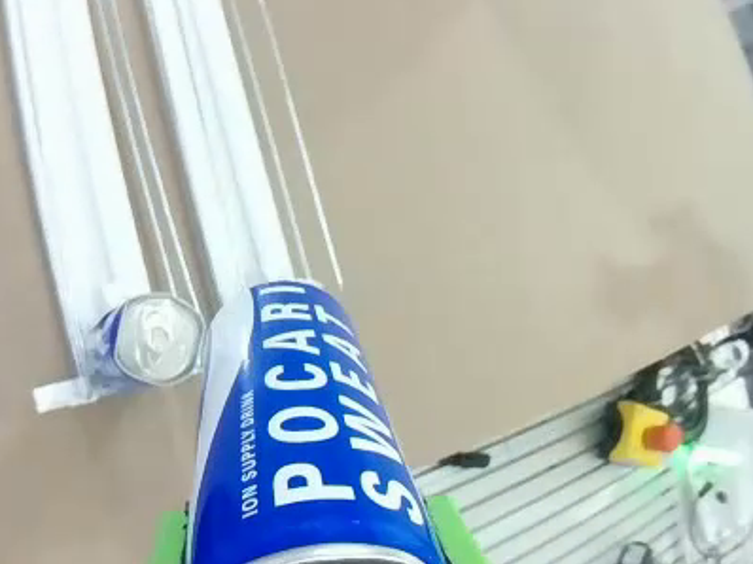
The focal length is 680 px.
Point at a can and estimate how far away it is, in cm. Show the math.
Pixel: (142, 343)
Edges: (137, 295), (150, 385)
Apparent span = sqrt((150 - 137)^2 + (385 - 295)^2) = 91 px
Physical span: about 4.9 cm
Depth = focal length * physical span / apparent span = 680 * 4.9 / 91 = 36.6 cm
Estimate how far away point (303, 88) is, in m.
0.57
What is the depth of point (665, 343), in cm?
73.6
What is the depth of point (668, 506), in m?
0.92
